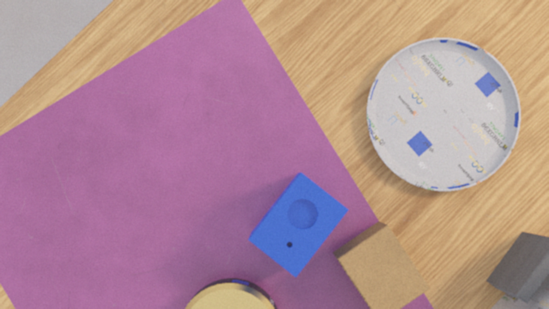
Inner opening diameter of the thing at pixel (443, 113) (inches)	5.1
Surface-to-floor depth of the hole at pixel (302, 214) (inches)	0.2
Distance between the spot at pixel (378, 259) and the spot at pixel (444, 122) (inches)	5.4
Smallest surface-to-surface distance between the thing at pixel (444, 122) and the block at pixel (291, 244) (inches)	2.1
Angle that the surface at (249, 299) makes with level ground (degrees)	1
